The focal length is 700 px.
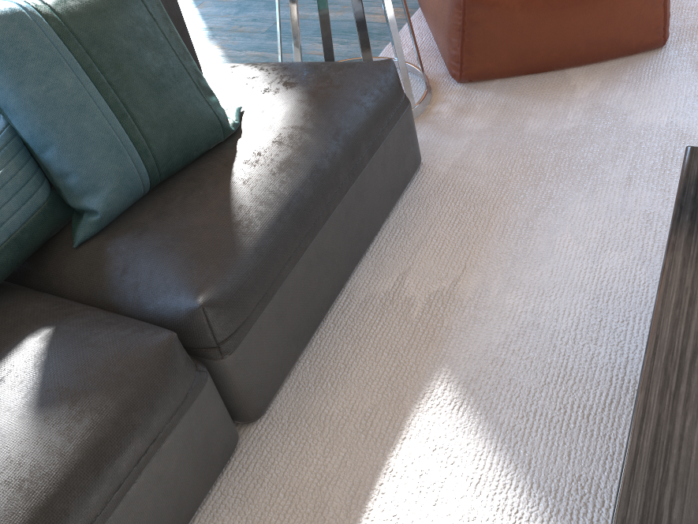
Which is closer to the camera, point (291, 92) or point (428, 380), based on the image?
point (428, 380)

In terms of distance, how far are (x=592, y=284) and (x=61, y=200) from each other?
1203mm

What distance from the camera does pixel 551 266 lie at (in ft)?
5.61

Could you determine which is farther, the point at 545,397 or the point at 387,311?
the point at 387,311

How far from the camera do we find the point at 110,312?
1.34 metres

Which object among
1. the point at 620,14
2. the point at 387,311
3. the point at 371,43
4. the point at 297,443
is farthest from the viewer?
the point at 371,43

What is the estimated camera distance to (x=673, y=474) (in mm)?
948

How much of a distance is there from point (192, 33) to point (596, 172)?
203cm

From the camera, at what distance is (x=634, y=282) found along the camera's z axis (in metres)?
1.63

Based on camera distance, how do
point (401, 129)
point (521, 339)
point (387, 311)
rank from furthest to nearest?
point (401, 129)
point (387, 311)
point (521, 339)

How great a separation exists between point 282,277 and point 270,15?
2111 mm

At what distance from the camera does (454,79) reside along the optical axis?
248 centimetres

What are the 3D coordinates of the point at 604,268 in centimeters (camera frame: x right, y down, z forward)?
(61, 2, 168)

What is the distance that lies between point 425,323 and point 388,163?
49 centimetres

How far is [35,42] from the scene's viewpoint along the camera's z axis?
1.35 metres

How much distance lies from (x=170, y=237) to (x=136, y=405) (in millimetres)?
368

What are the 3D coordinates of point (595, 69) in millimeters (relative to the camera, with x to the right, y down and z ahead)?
(847, -659, 2407)

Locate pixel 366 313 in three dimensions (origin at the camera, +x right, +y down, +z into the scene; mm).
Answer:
(42, 125, 1688)

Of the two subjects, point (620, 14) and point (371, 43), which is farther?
point (371, 43)

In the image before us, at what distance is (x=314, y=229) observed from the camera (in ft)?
5.17

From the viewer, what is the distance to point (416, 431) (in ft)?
4.64

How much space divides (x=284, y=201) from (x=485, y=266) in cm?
56

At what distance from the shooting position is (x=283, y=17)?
3181 millimetres
